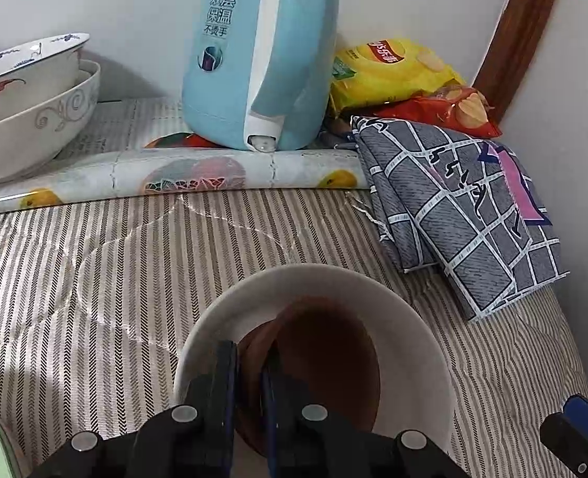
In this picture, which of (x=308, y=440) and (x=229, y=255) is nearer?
(x=308, y=440)

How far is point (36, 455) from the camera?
9.7 centimetres

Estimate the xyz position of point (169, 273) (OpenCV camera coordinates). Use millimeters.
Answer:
(-79, 22, 195)

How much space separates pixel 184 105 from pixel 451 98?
0.962ft

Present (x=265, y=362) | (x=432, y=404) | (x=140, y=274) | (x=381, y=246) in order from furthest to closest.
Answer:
(x=381, y=246) > (x=140, y=274) > (x=432, y=404) > (x=265, y=362)

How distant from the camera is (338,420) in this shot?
0.239 feet

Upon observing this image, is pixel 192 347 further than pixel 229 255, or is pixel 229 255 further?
pixel 229 255

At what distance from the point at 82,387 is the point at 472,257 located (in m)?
0.261

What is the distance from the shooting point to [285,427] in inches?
2.80

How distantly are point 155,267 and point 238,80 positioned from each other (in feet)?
0.519

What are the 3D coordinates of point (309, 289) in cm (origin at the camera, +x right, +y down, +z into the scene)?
(0.8, 2.4, 15.2)

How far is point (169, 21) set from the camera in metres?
0.287

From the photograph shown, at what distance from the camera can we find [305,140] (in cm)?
29.9

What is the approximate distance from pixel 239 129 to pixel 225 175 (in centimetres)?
5.2

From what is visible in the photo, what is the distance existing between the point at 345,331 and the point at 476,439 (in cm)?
15.7

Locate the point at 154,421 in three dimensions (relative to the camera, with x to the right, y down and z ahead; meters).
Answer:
(-0.034, 0.045, 0.065)

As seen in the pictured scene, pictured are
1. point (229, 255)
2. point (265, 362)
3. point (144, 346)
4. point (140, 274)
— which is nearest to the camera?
point (265, 362)

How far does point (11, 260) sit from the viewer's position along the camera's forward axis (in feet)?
0.536

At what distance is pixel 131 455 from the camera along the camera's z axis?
0.171ft

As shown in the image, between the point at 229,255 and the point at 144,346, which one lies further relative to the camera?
the point at 229,255

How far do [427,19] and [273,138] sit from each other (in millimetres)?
349

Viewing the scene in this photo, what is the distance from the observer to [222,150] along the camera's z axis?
9.80 inches

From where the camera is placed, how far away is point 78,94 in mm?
191
